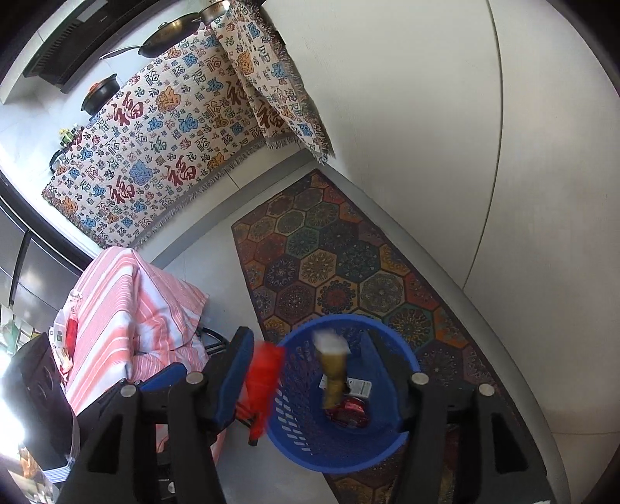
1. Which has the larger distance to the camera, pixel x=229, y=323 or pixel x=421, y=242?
pixel x=229, y=323
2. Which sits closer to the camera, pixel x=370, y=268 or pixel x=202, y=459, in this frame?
Should be pixel x=202, y=459.
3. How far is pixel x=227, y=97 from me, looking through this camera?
I'd estimate 66.2 centimeters.
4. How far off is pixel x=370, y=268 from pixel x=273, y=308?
They're about 30.7 centimeters apart.
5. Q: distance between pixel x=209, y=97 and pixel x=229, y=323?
Approximately 79.7 centimeters.
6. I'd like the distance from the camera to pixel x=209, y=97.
That's 63.3 centimeters.
